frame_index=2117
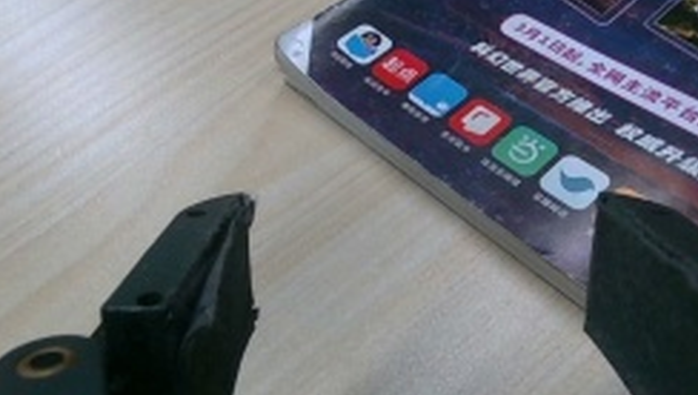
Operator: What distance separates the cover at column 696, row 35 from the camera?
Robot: The camera is 6.5 inches from the cover at column 696, row 35.
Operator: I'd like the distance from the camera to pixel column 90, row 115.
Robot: Roughly 7.9 inches.
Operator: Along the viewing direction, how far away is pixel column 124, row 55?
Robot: Maybe 8.5 inches.
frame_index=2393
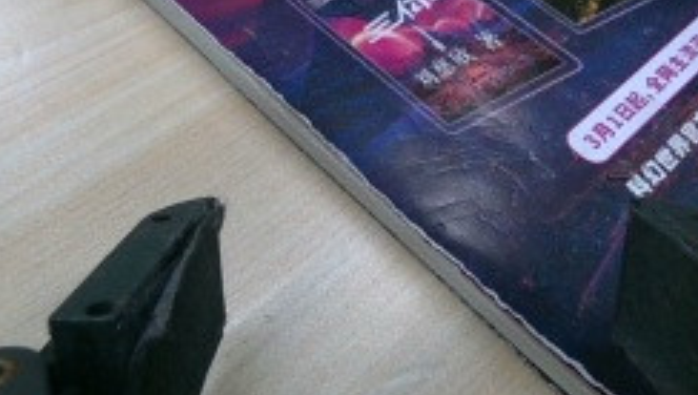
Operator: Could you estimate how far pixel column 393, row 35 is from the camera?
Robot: Around 5.9 inches.
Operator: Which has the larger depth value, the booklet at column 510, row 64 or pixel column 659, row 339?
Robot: Probably the booklet at column 510, row 64.
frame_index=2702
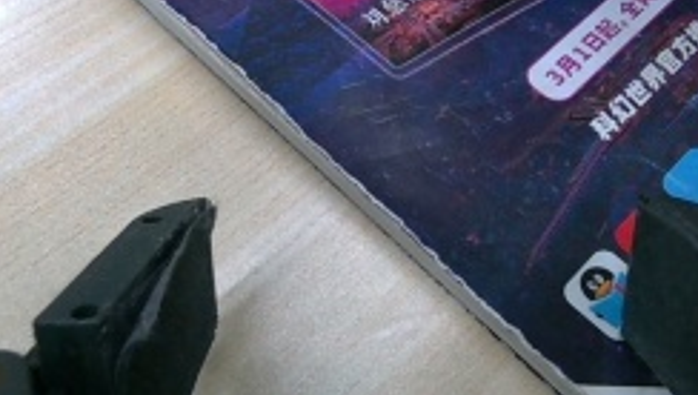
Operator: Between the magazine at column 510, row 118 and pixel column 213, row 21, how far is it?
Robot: Somewhere around 2.6 inches.
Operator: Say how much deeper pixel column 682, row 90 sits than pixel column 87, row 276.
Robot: Close to 1.9 inches.
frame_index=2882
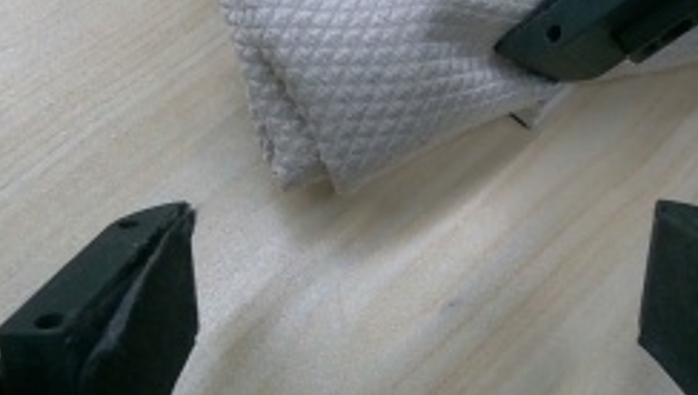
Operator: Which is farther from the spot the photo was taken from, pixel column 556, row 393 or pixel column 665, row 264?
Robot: That's pixel column 556, row 393.
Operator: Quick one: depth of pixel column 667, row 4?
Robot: It's roughly 4.1 inches from the lens.
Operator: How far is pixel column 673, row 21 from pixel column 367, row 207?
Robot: About 2.6 inches apart.
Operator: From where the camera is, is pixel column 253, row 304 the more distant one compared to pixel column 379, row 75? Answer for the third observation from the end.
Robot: nope
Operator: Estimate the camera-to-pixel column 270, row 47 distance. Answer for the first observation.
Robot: Depth: 8.0 inches.
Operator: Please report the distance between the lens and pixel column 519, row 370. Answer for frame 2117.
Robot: Around 5.1 inches.
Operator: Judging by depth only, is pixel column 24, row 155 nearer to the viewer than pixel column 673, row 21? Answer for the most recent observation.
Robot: nope
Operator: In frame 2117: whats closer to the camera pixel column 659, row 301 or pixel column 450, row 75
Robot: It's pixel column 659, row 301.
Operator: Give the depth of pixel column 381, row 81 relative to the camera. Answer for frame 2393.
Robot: Estimated at 5.6 inches.
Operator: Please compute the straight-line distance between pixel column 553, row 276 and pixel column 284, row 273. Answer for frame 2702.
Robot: Straight line: 1.9 inches.
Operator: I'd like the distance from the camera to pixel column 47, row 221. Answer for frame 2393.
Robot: I'd say 5.1 inches.
